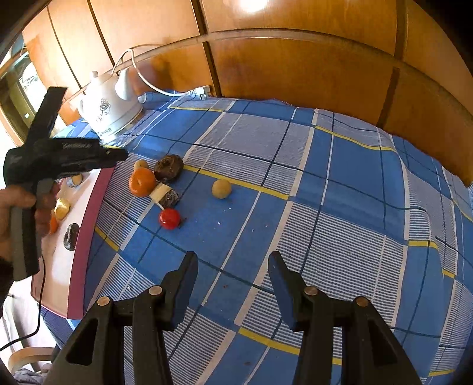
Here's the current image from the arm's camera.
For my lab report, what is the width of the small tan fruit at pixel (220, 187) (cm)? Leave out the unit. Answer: 2.4
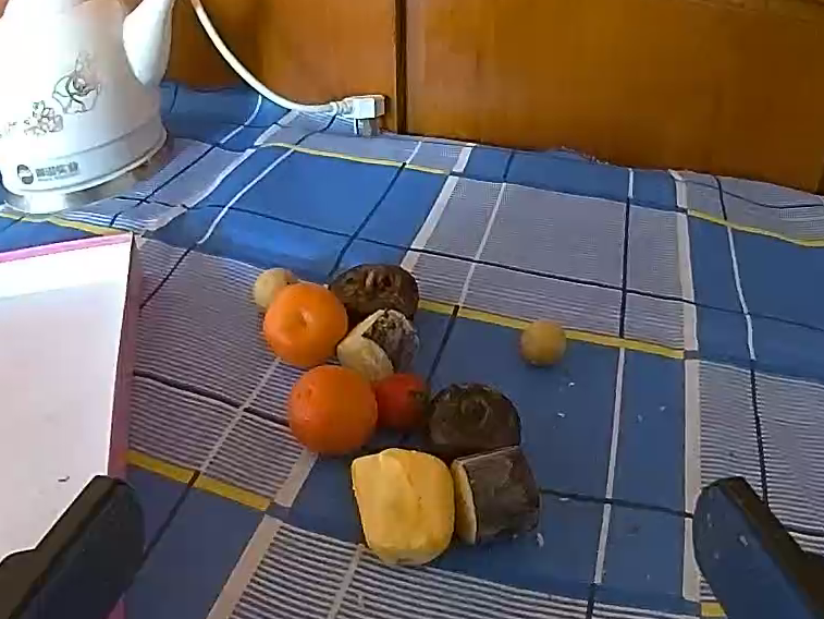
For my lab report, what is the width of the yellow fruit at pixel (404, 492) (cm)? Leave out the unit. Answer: 3.7
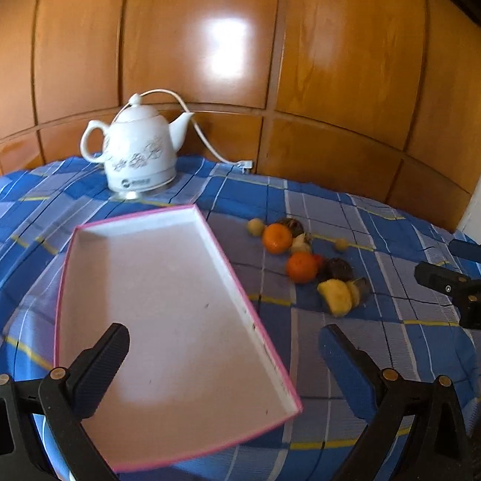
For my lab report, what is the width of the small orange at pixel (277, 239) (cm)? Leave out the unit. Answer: 4.2
